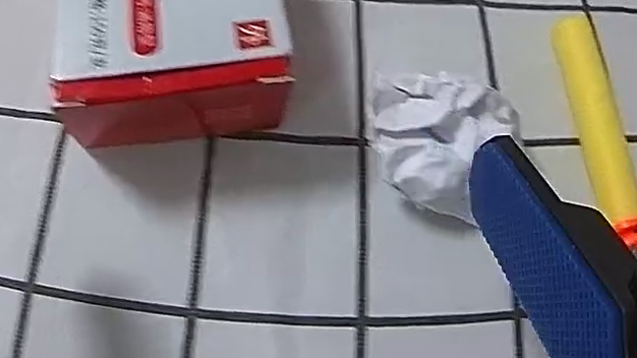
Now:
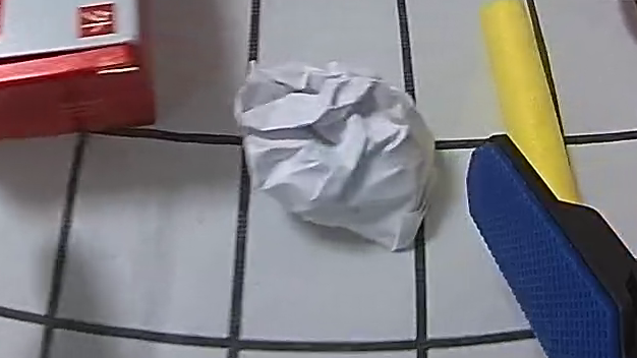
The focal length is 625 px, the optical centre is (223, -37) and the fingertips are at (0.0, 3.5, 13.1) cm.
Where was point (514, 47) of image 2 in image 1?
[582, 59]
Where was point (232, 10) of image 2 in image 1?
[337, 24]
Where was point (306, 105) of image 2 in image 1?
[425, 108]
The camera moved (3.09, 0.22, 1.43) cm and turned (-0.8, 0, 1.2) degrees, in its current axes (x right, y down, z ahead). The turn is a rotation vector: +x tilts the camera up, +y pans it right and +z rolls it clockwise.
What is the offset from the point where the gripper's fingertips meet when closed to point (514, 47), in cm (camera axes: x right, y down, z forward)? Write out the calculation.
Match in image 1: (582, 59)
Lens distortion: too large to triangulate
Depth ≈ 13.8 cm
Right of the camera ≈ 7.0 cm
Down from the camera ≈ 2.0 cm
From the fingertips = (right, down, depth) - fingertips = (7.0, 2.0, 13.8) - (0.0, 3.5, 13.1) = (7.0, -1.5, 0.7) cm
Between the fingers? no
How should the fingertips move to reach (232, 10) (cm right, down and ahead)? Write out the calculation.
Match in image 1: (337, 24)
Lens distortion: small
With the camera's turn undone = (337, 24) rotated by (0.8, 0, -1.2) degrees = (338, 13)
Disparity in x = 338 - 232 = 106 px
Pixels from centre = 338 - 223 = 115 px
Depth = (focal length × move right - pixels from centre × move ahead) / disparity = (625 × 3.09 - 115 × 1.43) / 106 = (1931.25 - 164.45) / 106 = 1766.8 / 106 = 16.7 cm
Right of the camera = (x - centre x) × depth / focal length = (232 - 223) × 16.7 / 625 = 0.2 cm
Down from the camera = (y - centre y) × depth / focal length = (10 - (-37)) × 16.7 / 625 = 1.3 cm
From the fingertips = (right, down, depth) - fingertips = (0.2, 1.3, 16.7) - (0.0, 3.5, 13.1) = (0.2, -2.2, 3.6) cm
Between the fingers? no
